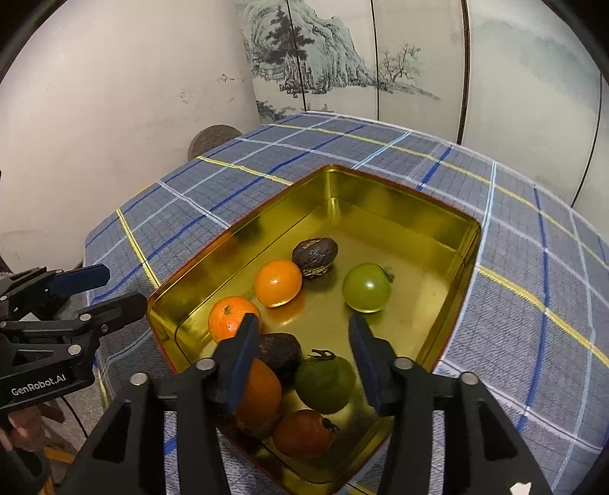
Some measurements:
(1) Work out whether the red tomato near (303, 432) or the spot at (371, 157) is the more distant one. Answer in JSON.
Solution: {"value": "spot at (371, 157)"}
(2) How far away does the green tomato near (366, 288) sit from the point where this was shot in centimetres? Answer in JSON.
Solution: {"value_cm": 15.7}
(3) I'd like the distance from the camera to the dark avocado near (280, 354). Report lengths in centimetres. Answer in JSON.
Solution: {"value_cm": 13.4}
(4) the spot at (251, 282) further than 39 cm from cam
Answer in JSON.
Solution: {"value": false}
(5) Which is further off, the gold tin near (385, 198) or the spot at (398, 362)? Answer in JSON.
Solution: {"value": "gold tin near (385, 198)"}
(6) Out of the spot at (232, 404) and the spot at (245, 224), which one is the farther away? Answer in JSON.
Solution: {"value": "spot at (245, 224)"}
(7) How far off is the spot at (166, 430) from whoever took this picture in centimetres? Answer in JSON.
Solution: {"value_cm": 12.0}
